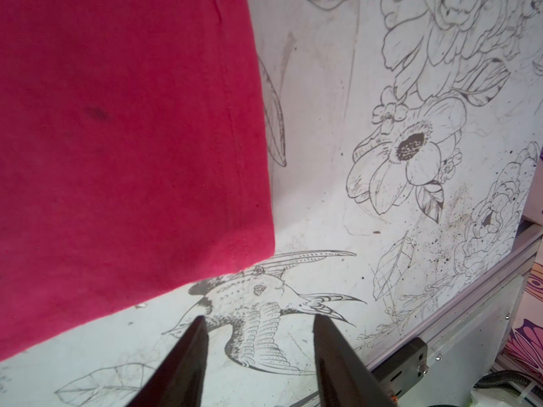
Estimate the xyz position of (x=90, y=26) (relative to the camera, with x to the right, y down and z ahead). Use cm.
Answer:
(-5.4, -4.9, 6.5)

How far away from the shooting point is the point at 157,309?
0.365 ft

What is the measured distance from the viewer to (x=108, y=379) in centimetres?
11.3

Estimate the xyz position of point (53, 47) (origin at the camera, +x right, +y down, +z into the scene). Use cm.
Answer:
(-6.4, -4.2, 6.3)

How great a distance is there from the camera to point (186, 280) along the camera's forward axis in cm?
10.9

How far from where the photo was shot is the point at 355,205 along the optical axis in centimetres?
14.4

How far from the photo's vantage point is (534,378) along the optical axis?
0.41 m

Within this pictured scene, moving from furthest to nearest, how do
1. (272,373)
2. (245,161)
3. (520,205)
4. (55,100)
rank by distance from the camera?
(520,205)
(272,373)
(245,161)
(55,100)

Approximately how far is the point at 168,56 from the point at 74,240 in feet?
0.23

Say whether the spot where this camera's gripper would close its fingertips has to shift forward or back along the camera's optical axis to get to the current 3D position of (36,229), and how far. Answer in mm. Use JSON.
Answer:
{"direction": "back", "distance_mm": 19}

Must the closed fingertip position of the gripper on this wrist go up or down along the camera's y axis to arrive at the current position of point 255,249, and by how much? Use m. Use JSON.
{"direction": "up", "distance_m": 0.027}

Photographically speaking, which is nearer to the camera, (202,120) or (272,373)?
(202,120)

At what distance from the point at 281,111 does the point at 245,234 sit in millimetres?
57

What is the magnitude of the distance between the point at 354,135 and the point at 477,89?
0.334ft

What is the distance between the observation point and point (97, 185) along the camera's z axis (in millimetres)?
80

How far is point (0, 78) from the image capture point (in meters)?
0.06

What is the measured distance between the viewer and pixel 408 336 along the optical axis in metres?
0.25

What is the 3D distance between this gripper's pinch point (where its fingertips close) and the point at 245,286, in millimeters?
36

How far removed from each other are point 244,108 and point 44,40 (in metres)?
0.06

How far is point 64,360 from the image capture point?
10.0cm

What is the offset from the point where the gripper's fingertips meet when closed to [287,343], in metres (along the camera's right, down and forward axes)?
(0.014, 0.044, 0.070)

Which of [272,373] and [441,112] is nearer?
[441,112]

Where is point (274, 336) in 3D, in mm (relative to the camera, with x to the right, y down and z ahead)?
(2, 84, 156)

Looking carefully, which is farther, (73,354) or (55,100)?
(73,354)

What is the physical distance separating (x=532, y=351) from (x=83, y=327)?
2.030ft

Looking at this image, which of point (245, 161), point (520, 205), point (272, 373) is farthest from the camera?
point (520, 205)

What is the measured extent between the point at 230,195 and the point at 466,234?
0.24 m
